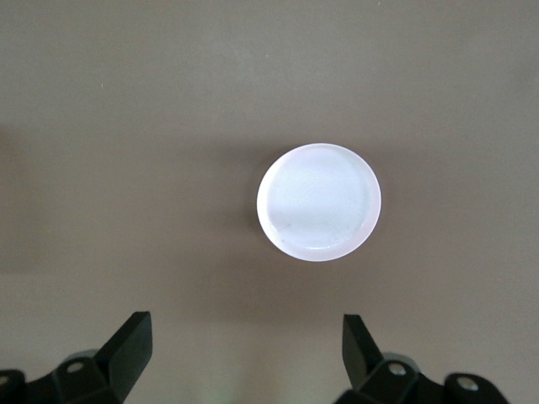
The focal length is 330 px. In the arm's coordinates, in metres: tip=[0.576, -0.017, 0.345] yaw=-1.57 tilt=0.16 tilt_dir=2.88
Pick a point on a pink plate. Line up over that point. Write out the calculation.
Pink plate: pixel (318, 202)
Where the gripper would land: (271, 183)
Error right in the picture ≈ 0.073 m
Error up in the picture ≈ -0.032 m
Picture right, in the arm's axes = (cos(yaw), sin(yaw)) = (cos(-1.57), sin(-1.57)) = (0.001, -1.000)
Picture up, in the arm's axes = (-sin(yaw), cos(yaw)) = (1.000, 0.001)
Move = error right × picture right + error up × picture up = 0.073 × (0.001, -1.000) + (-0.032) × (1.000, 0.001) = (-0.032, -0.073) m
Target = tip + move = (0.576, -0.017) + (-0.032, -0.073) = (0.544, -0.090) m
Distance to move = √((-0.032)² + (-0.073)²) = 0.080 m
Lined up already (within 0.02 m)? 0.080 ≥ 0.02, so no
